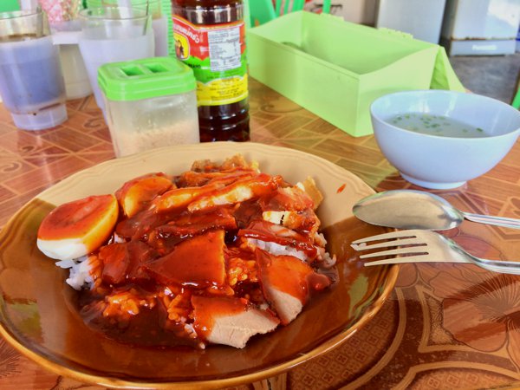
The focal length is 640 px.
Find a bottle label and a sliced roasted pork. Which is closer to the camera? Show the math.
Bottle label: pixel (214, 59), depth ≈ 53.6 cm
Sliced roasted pork: pixel (230, 320), depth ≈ 36.5 cm
Compare the depths: 36.5 < 53.6
Answer: sliced roasted pork
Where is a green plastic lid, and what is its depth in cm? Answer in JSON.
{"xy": [145, 79], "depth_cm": 50.0}
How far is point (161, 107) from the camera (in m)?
0.523
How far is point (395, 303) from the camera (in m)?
0.412
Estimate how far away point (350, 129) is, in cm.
60.6
